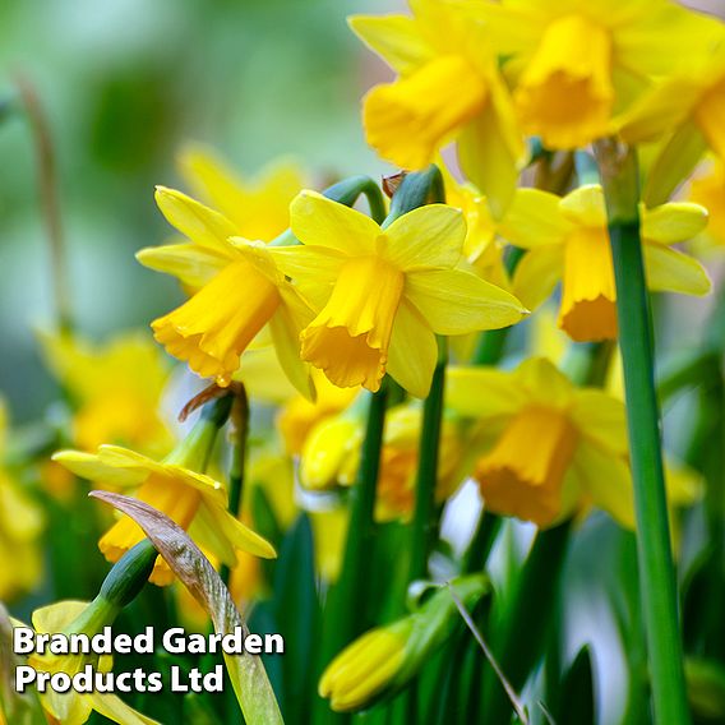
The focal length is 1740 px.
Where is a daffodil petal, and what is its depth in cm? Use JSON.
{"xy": [492, 156], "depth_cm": 37.4}
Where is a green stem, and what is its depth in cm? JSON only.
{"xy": [642, 435], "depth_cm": 33.2}
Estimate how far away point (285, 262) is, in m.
0.339
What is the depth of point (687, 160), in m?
0.369
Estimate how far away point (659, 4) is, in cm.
36.3
